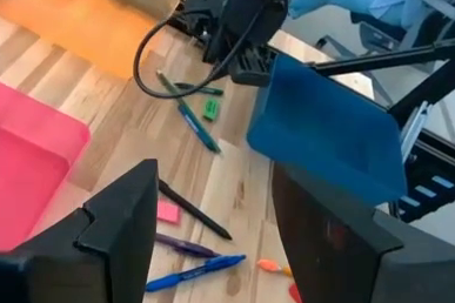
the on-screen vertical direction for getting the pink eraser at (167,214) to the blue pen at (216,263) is down
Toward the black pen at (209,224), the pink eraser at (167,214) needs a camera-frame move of 0.053 m right, 0.018 m down and 0.015 m forward.
